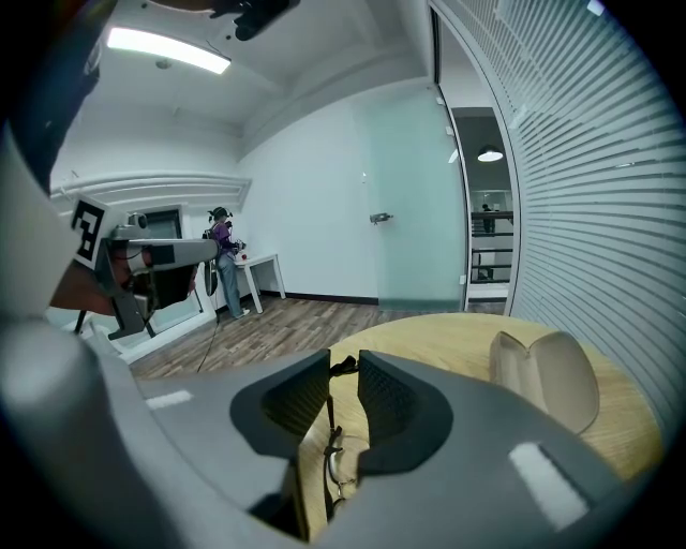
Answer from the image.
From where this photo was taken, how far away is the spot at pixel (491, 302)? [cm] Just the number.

142.6

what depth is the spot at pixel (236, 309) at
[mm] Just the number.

1978

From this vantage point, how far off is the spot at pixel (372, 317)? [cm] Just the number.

164.5

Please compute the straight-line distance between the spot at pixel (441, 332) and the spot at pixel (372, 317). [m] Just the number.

1.404

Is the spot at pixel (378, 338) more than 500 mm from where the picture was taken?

no

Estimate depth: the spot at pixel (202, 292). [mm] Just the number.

2009

